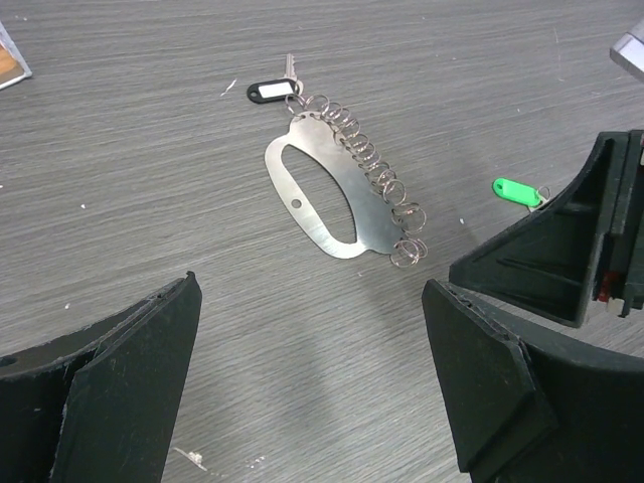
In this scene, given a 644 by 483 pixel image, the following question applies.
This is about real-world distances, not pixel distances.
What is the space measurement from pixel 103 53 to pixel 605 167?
37.8 cm

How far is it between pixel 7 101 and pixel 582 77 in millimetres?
599

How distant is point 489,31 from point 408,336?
0.397 metres

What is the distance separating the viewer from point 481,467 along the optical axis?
10.2 centimetres

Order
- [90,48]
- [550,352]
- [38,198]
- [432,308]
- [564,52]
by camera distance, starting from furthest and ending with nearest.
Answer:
[564,52] > [90,48] > [38,198] > [432,308] > [550,352]

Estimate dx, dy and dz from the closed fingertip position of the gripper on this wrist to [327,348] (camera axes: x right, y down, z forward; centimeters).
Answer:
(0.7, 5.7, 13.4)

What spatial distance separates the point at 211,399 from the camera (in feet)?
0.832

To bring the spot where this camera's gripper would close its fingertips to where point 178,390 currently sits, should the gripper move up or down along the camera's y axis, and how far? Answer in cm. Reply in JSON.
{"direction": "down", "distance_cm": 2.9}

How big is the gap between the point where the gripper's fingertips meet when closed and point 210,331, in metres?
0.147

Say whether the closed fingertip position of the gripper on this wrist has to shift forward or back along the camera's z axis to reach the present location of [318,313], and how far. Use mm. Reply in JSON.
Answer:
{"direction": "forward", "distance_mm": 142}

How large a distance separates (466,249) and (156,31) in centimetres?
34.1

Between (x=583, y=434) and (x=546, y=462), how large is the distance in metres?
0.016

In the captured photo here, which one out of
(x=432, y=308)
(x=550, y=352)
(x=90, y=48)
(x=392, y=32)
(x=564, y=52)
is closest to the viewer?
(x=550, y=352)

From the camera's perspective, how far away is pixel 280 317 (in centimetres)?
28.4

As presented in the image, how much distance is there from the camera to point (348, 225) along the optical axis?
32.6 cm

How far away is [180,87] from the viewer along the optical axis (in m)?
0.340

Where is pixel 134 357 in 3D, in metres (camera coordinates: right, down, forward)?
(-0.045, 0.027, 0.094)

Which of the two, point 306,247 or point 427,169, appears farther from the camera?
point 427,169

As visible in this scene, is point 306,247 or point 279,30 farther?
point 279,30

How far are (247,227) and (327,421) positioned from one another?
0.150 m

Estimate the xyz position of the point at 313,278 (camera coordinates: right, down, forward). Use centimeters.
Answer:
(-0.7, 2.6, 30.1)

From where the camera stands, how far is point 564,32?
514 mm

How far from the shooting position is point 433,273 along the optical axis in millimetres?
327

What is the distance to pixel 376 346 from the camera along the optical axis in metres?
0.292

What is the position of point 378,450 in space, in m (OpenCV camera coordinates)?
(0.038, 0.140, 0.265)

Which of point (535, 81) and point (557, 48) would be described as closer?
point (535, 81)

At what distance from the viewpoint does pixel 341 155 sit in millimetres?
348
